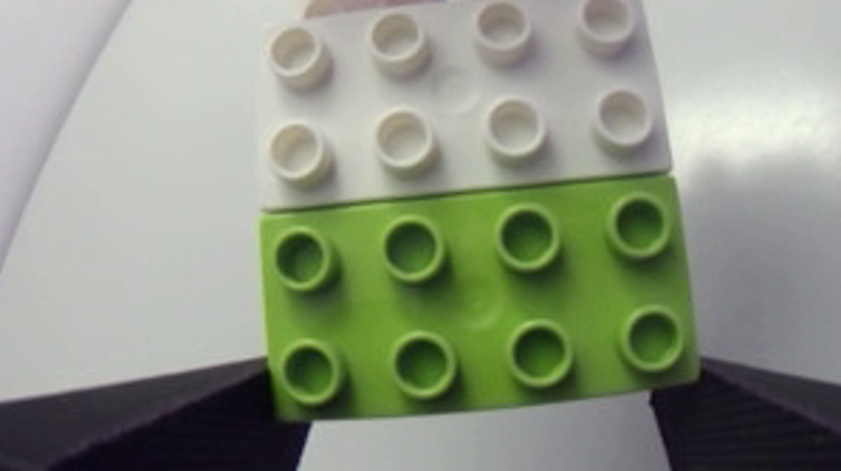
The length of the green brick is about 0.066 m.
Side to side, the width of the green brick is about 0.033 m.
